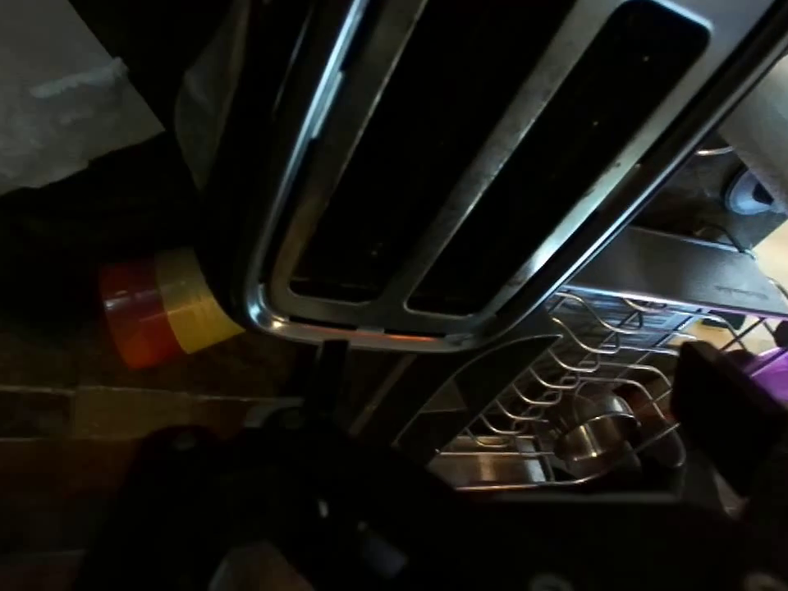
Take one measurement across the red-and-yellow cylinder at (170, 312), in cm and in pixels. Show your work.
Actual size ~ 7.5 cm
Edges: (152, 256), (185, 354)
Size in the image = sqrt((185 - 152)**2 + (354 - 256)**2) = 103 px
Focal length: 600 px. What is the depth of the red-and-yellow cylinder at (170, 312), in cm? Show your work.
Depth = focal length * actual size / size in the image = 600 * 7.5 / 103 = 43.7 cm
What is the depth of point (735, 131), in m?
0.380
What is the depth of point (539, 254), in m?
0.234
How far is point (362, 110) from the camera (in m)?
0.167
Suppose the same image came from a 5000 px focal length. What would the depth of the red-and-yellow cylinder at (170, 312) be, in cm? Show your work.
Depth = focal length * actual size / size in the image = 5000 * 7.5 / 103 = 364.1 cm
